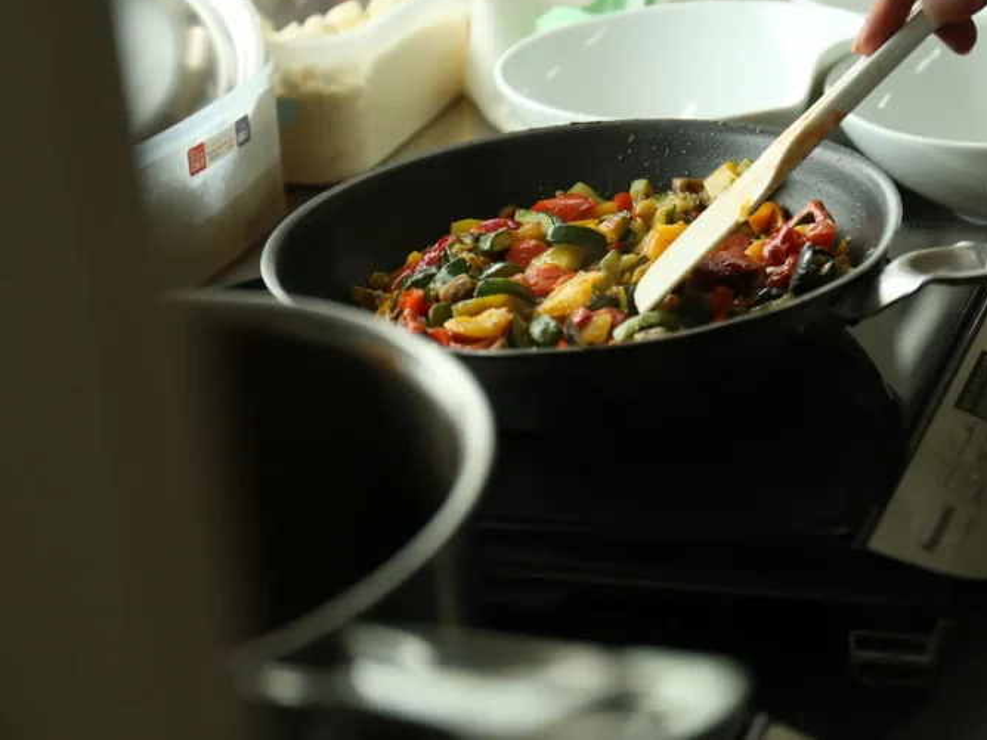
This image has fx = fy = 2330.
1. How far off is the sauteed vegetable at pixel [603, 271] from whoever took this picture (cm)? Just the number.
101.9
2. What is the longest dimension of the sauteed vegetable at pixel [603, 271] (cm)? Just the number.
21.3
